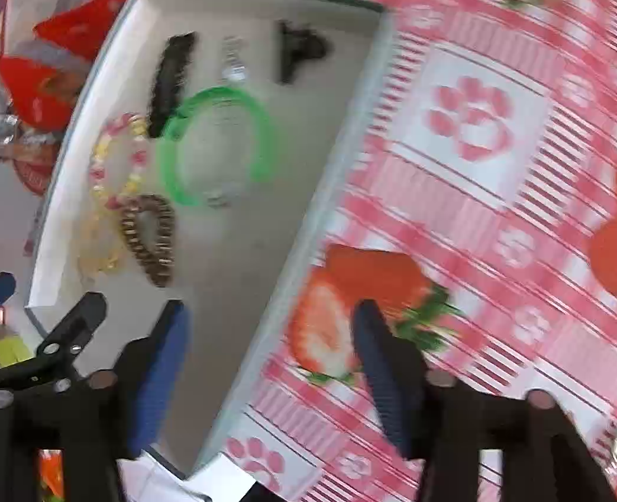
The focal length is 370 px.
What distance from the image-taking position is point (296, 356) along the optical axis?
20.2 cm

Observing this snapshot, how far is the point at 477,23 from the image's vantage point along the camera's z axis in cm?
15.9

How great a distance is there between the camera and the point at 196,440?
21.0 centimetres

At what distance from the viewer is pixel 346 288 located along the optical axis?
0.624ft

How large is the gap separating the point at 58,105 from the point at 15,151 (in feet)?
0.687

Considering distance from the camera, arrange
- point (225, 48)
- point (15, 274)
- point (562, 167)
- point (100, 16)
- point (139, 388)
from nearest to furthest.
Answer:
point (139, 388) → point (562, 167) → point (225, 48) → point (100, 16) → point (15, 274)

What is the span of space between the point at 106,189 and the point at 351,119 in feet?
0.646

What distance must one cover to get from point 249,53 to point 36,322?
27.4 cm

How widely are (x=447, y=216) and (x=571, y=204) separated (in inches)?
2.71

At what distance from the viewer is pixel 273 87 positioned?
19.7cm

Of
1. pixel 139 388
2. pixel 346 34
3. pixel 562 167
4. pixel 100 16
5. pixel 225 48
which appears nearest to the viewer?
pixel 139 388

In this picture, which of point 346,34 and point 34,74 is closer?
point 346,34

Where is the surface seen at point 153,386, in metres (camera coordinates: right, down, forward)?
(-0.037, 0.035, 0.080)

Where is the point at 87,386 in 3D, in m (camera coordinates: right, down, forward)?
(-0.052, 0.034, 0.072)

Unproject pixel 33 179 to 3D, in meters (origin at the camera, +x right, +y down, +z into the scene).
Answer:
(-0.603, -0.146, 0.623)

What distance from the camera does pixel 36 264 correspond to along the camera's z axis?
9.59 inches

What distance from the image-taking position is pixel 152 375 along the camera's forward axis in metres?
0.081

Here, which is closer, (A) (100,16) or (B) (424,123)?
(B) (424,123)

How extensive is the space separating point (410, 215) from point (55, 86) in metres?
0.509

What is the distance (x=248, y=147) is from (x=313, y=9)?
9.0cm

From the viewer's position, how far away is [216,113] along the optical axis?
0.210 m

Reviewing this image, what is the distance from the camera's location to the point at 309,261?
0.599ft

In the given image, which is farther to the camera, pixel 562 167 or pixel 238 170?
pixel 238 170
